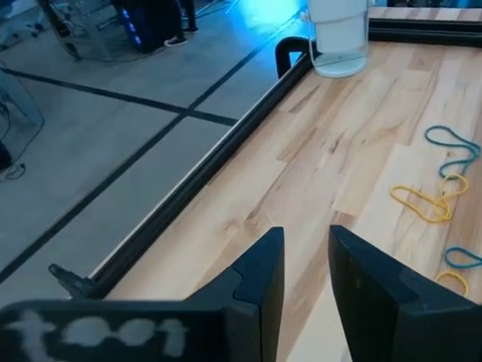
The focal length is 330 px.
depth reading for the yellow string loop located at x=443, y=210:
386 mm
